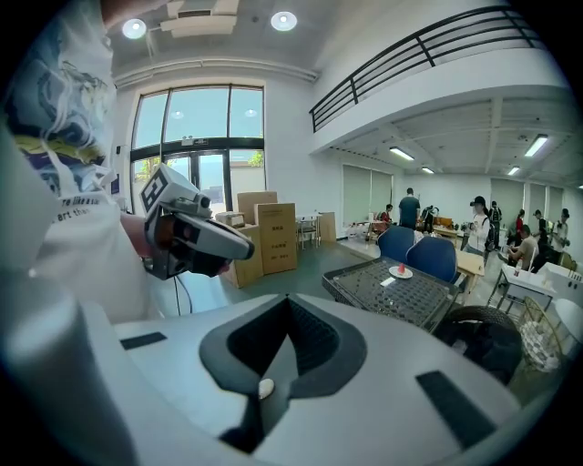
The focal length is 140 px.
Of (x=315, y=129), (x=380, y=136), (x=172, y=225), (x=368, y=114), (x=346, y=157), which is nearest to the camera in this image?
(x=172, y=225)

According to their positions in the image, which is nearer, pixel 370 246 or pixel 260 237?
pixel 260 237

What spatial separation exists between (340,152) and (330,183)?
1082mm

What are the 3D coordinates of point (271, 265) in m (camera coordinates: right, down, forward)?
(-0.298, 0.551, 1.998)

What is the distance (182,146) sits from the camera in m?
2.440

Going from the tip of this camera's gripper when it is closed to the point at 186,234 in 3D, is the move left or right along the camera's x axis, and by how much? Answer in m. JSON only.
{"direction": "left", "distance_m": 0.124}

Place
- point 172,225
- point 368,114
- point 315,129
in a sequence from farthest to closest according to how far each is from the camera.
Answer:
point 315,129 > point 368,114 > point 172,225

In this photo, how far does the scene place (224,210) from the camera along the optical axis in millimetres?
3192

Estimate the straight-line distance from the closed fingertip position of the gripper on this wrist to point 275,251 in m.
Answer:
1.914

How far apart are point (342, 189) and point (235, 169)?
3.165 m

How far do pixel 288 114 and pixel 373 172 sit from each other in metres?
3.761

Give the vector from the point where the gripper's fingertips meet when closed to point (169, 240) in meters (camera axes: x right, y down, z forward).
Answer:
(-0.159, -0.036, 0.045)

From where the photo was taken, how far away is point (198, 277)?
5.997 feet

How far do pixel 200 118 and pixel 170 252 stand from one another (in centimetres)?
406.3

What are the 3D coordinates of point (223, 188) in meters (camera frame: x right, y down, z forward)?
(-1.651, -0.980, 3.096)

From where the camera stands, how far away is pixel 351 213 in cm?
450.6

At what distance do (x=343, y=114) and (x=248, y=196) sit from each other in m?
2.354

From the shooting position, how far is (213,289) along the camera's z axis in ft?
5.141

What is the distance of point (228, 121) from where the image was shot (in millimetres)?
2682

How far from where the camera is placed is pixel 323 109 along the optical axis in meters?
2.728

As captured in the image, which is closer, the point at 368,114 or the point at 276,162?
the point at 368,114

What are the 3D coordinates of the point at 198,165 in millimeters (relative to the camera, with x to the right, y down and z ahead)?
(-2203, -1512, 2718)

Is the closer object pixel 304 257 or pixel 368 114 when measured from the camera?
pixel 368 114

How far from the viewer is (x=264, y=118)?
291.0cm

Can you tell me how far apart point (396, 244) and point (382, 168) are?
5.016 meters

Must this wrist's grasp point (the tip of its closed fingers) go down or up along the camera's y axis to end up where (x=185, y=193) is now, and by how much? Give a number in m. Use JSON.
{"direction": "up", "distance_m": 0.104}

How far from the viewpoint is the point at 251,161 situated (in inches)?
126.01
